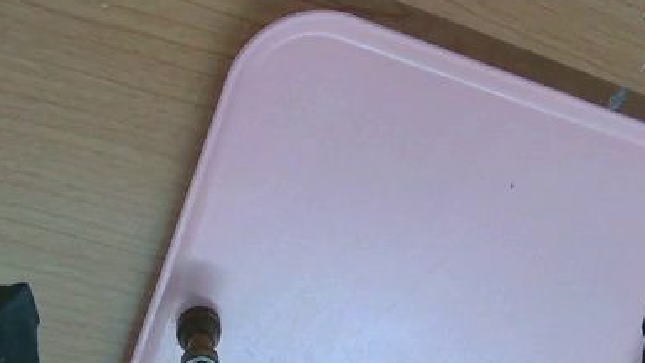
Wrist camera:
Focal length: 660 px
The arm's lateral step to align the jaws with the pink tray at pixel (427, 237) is 0.035 meters to the right.
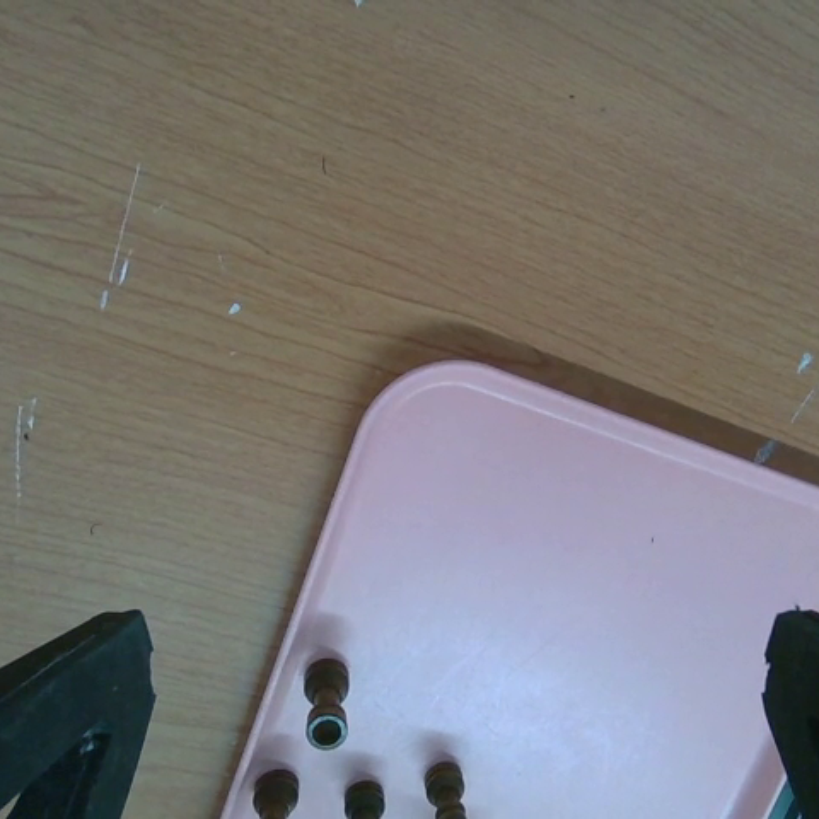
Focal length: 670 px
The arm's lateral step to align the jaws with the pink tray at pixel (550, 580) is 0.035 meters to the right.
